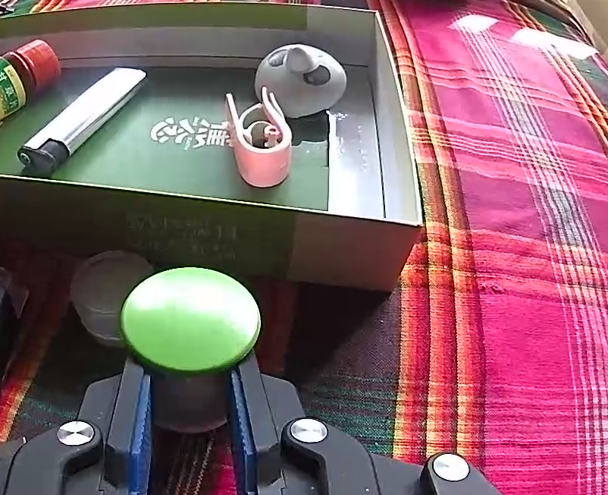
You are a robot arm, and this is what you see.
[request] How far off is point 543,14 from the green-capped knob at 191,320, in centimeters? A rough figure will do.
[reply] ~45 cm.
[request] How far off is point 210,350 from the red-capped bottle at 4,83, in centimeters? A rough figure will do.
[reply] ~18 cm.
[request] How far off is the lighter at 86,124 from point 27,354, in centimeters? A rough figure will do.
[reply] ~11 cm.
[request] How far off is point 131,152 from point 92,260, in centimeters? A rough figure will do.
[reply] ~7 cm.
[request] How far off is point 9,435 from point 314,364, in centimeters? A rough figure will do.
[reply] ~10 cm.
[request] What's the depth of the red-capped bottle at 4,83 in this frame, in centimeters? A rough figure will do.
[reply] ~19 cm.
[request] Estimate how far from the lens the green-capped knob at 191,320 is. Use centimeters. A rough figure will do.
[reply] ~11 cm.
